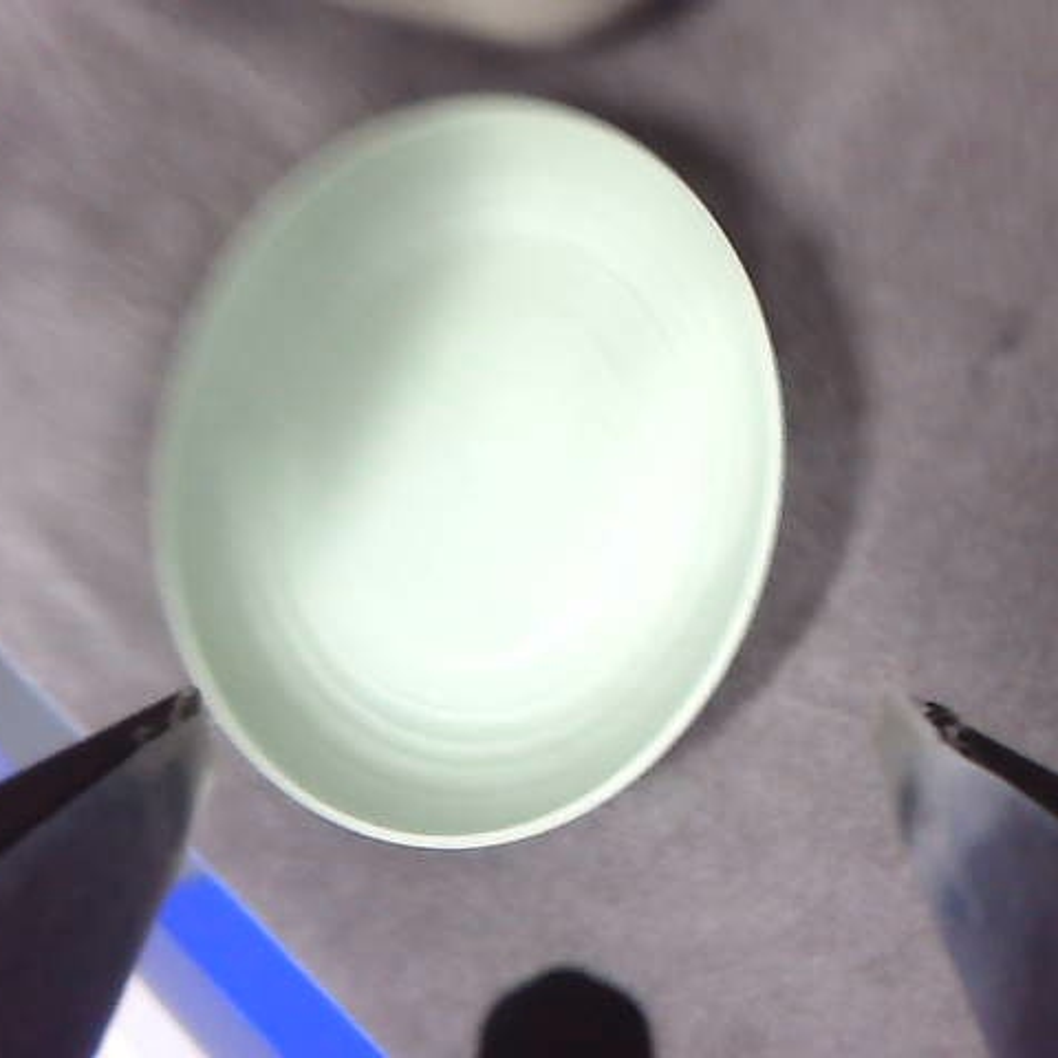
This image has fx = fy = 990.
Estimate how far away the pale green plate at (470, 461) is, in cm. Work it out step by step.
True size ≈ 19.8 cm
Opposite edges: (469, 98), (469, 845)
Size in the image = 845 - 98 = 747 px
Distance from the camera = focal length · true size / size in the image = 990 · 19.8 / 747 = 26.2 cm
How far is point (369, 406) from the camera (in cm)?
30.5
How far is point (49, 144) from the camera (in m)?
0.393
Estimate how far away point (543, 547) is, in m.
0.271
